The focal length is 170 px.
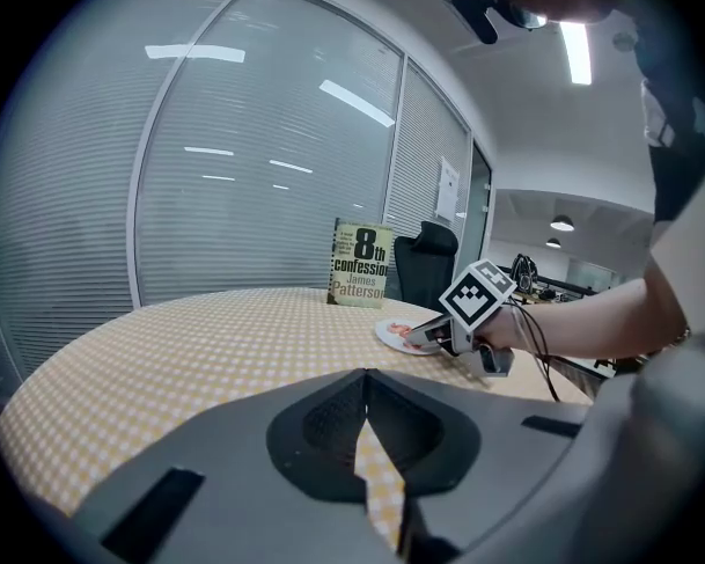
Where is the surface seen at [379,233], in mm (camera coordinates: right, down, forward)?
(75, -139, 485)

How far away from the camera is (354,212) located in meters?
0.82

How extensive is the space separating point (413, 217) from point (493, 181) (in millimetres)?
2049

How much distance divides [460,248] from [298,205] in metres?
1.59

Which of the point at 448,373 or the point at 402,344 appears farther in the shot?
the point at 402,344

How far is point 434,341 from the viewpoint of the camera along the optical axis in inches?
10.76

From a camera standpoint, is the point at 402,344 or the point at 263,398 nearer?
the point at 263,398

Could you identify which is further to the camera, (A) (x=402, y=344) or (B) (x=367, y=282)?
(B) (x=367, y=282)

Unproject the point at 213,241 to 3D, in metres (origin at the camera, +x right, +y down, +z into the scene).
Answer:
(-0.491, -0.144, 0.522)

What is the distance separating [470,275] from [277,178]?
702 mm

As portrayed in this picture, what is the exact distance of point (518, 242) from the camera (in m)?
2.69

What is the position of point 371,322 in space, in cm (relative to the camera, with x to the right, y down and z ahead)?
(4.6, 10.2, 42.8)

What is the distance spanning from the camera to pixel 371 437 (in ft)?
0.47

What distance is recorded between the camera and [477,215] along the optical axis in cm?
196.2

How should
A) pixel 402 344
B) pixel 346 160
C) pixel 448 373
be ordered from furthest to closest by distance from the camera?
pixel 346 160, pixel 402 344, pixel 448 373

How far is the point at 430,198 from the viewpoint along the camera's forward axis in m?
1.12

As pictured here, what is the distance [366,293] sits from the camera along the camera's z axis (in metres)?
0.52

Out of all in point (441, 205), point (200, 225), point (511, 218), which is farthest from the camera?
point (511, 218)

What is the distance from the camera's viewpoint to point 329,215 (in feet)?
2.47

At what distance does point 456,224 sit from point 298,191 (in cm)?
144.4

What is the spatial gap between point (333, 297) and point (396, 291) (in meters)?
0.69

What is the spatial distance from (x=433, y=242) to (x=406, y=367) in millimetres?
815

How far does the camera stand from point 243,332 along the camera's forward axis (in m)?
0.30
